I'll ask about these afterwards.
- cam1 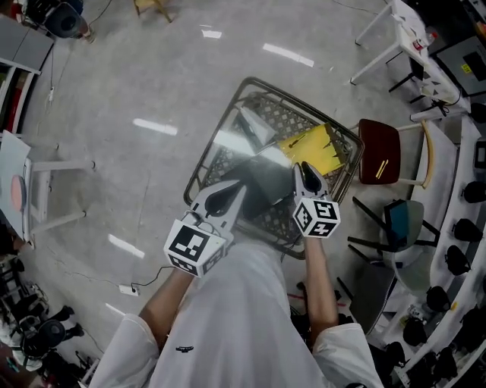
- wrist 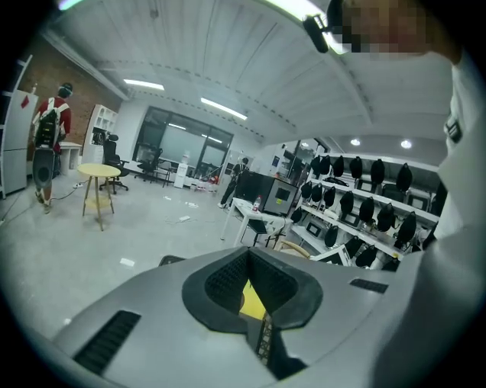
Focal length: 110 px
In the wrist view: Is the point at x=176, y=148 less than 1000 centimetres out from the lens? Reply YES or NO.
YES
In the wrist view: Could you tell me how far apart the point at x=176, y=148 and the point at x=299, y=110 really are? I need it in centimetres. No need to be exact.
Just about 418 centimetres.
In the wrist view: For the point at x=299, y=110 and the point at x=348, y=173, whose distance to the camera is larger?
That's the point at x=299, y=110.
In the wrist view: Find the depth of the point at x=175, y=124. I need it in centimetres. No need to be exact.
It's 361 centimetres away.
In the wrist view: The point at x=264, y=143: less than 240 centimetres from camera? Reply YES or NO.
NO
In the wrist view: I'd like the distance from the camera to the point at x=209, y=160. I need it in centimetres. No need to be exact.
That's 436 centimetres.
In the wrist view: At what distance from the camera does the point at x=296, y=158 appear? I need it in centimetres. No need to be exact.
It's about 521 centimetres away.
